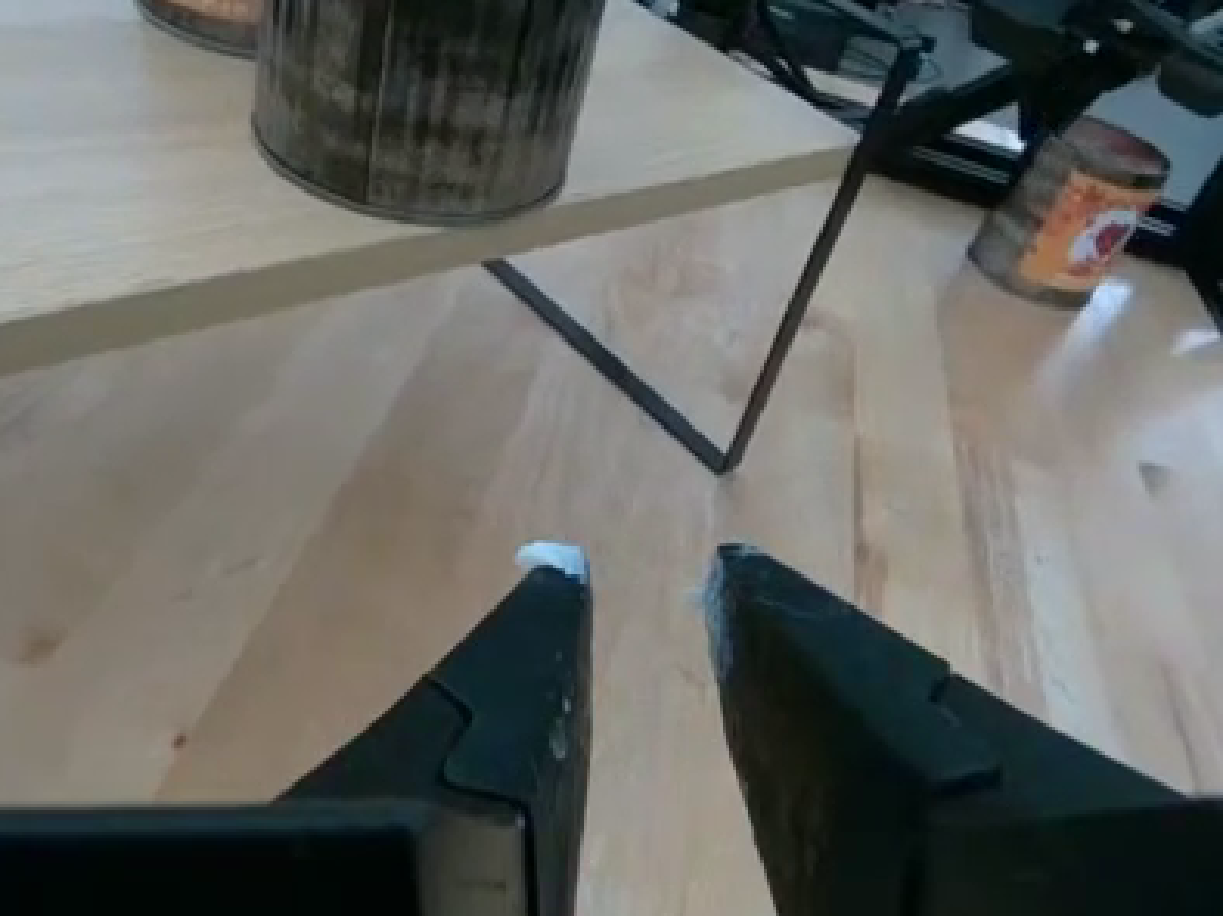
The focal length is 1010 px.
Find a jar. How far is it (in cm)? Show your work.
Position in the image: (1072, 206)
Opposite edges: (1016, 292), (1122, 132)
Apparent span = √((1122 - 1016)² + (292 - 132)²) = 192 px
Physical span ≈ 10.4 cm
Depth = focal length · physical span / apparent span = 1010 · 10.4 / 192 = 54.7 cm
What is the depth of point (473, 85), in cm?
20.1
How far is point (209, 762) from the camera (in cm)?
26.7
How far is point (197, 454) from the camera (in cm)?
35.3
